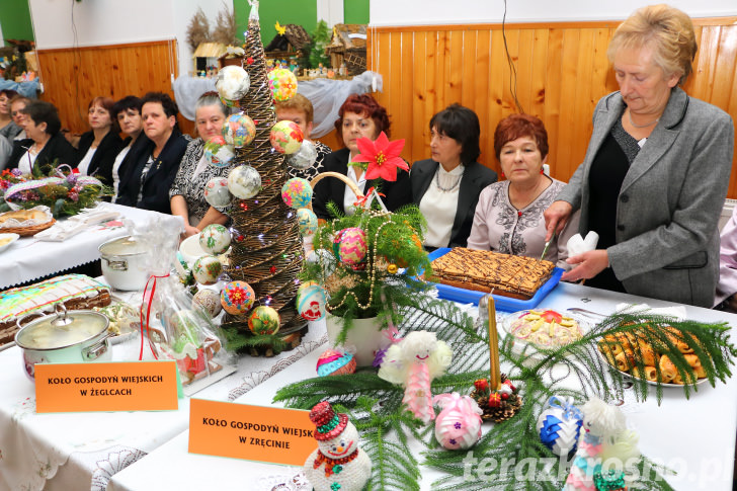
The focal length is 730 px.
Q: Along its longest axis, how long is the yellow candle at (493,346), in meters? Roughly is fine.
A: 0.2
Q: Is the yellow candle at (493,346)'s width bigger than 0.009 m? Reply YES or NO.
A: YES
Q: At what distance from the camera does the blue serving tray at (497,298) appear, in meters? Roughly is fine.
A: 2.5
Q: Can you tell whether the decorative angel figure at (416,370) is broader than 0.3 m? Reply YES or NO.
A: NO
